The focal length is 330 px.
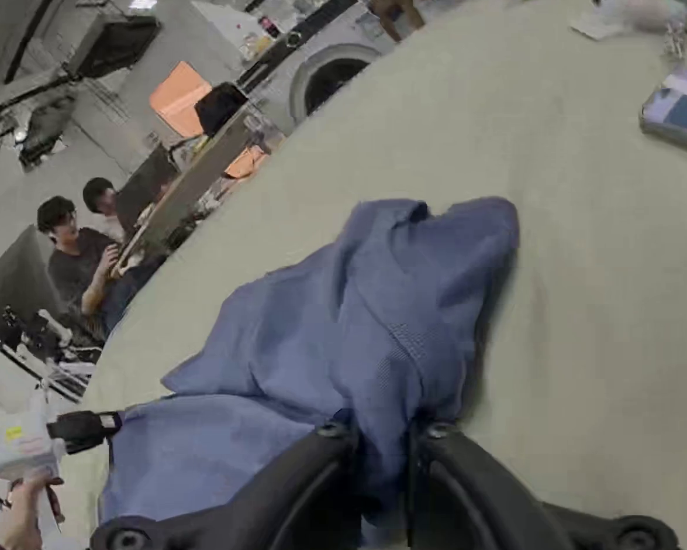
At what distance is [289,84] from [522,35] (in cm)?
104.3

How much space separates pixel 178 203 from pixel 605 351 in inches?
58.50

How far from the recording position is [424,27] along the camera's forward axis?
31.48 inches

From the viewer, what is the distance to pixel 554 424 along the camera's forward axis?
0.10m

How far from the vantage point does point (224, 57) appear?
15.890 ft

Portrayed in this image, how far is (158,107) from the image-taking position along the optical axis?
203.16 inches

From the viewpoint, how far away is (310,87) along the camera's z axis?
1.18 meters

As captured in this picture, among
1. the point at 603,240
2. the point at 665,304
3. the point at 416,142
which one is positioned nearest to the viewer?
the point at 665,304

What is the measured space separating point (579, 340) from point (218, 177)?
1483mm

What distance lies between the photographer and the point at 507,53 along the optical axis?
0.30m

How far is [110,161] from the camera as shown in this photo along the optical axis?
503.7cm

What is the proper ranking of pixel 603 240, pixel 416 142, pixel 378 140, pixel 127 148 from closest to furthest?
1. pixel 603 240
2. pixel 416 142
3. pixel 378 140
4. pixel 127 148

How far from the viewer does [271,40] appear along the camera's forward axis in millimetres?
1163

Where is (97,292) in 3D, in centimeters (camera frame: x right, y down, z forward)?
(-121.3, 9.0, 136.2)

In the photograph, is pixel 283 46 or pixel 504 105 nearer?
pixel 504 105

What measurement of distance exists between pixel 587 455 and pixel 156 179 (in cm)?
177.6

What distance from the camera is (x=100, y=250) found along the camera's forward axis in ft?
4.95

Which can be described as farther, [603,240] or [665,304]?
[603,240]

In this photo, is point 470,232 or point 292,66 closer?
point 470,232

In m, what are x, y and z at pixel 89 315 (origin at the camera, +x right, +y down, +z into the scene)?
(-1.304, 0.208, 1.385)

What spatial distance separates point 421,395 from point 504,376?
4.6cm

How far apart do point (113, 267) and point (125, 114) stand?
219.80 inches

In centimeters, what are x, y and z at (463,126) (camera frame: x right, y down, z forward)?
(10.4, -13.2, 26.2)
